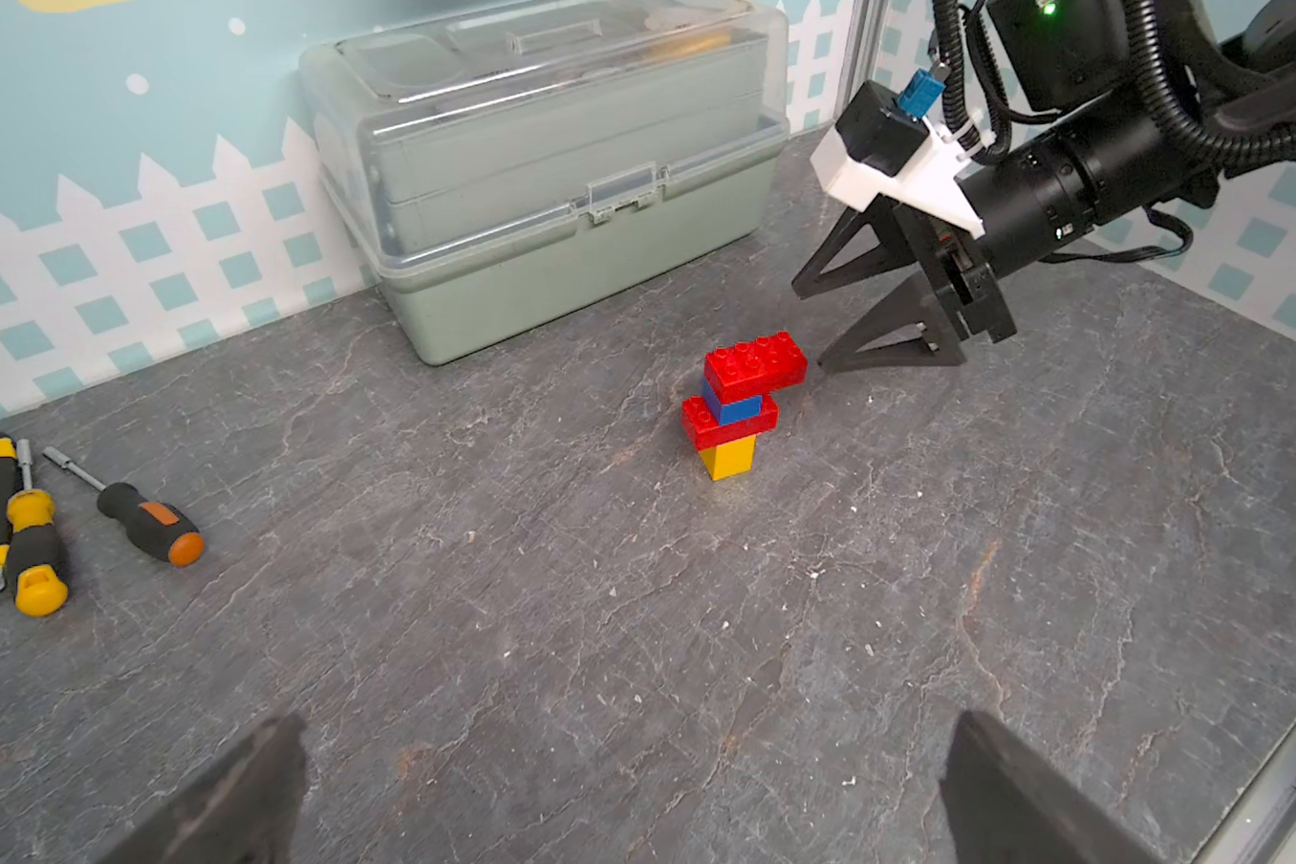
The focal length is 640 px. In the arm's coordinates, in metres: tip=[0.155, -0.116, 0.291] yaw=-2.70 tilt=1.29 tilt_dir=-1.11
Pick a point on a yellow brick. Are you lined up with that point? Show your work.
Yellow brick: pixel (730, 457)
Where the gripper would land if it went straight down: below the image
Gap right in the image ≈ 0.070 m
Gap up in the image ≈ 0.281 m
Image right, in the arm's axes = (cos(yaw), sin(yaw)) = (cos(-2.70), sin(-2.70)) = (-0.904, -0.427)
Image up, in the arm's axes = (-sin(yaw), cos(yaw)) = (0.427, -0.904)
Move = gap right × image right + gap up × image up = 0.070 × (-0.904, -0.427) + 0.281 × (0.427, -0.904) = (0.057, -0.284) m
Goal = tip + move = (0.155, -0.116) + (0.057, -0.284) = (0.212, -0.400) m
Length of the move = √(0.057² + (-0.284)²) = 0.290 m
Lined up (within 0.02 m)? 0.290 ≥ 0.02, so no
